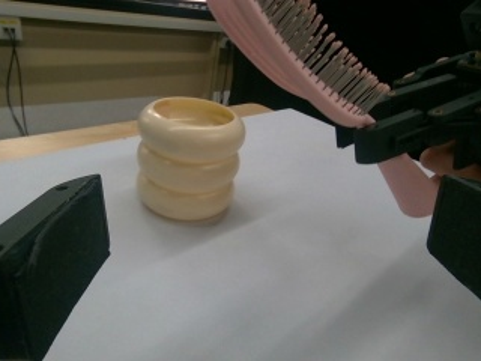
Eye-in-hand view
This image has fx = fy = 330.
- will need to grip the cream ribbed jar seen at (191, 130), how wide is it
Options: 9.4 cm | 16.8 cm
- 9.4 cm
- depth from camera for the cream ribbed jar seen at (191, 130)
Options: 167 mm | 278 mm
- 278 mm
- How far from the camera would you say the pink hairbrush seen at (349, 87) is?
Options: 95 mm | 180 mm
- 180 mm
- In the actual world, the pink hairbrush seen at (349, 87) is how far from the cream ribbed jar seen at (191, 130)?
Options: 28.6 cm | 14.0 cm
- 14.0 cm
